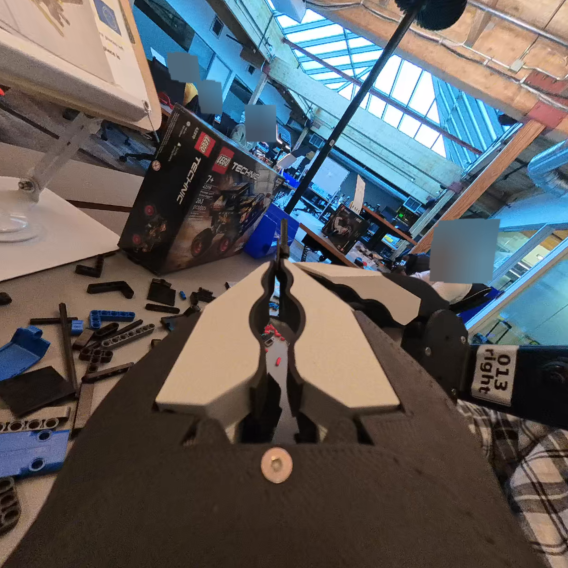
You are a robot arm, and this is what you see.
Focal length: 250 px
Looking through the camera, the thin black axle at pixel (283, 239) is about 6.1 inches away.
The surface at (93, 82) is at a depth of 8.7 inches.
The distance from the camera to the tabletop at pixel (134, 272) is 12.9 inches.
